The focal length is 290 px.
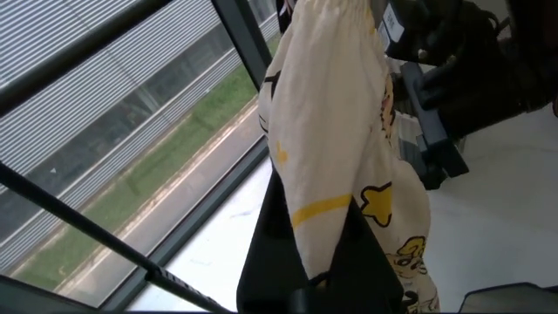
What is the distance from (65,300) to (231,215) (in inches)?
25.43

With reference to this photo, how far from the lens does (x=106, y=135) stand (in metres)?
1.02

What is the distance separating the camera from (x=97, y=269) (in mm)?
1113

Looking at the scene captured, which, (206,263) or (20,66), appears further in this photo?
(206,263)

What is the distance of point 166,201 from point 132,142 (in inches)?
11.65

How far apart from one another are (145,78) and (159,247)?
2.282 ft

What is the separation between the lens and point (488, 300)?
68.4cm

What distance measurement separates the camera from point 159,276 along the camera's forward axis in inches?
19.61

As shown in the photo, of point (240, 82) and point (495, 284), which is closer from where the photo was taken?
point (495, 284)

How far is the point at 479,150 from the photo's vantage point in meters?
1.09

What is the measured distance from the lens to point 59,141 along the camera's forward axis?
3.069 feet

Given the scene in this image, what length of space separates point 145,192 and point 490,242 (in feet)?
4.12

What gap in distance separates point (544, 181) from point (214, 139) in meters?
1.24

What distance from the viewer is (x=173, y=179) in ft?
4.06

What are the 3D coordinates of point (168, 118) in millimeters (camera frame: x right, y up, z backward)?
(-433, 164, -1143)

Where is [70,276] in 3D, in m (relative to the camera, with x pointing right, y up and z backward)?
(-0.775, -0.440, -1.064)

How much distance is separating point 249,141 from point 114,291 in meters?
0.86

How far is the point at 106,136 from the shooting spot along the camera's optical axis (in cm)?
102.1

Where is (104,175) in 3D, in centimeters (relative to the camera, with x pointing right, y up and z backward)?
(-64.3, -6.3, -105.7)

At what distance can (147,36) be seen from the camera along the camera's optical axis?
0.99 m

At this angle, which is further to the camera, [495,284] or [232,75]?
[232,75]
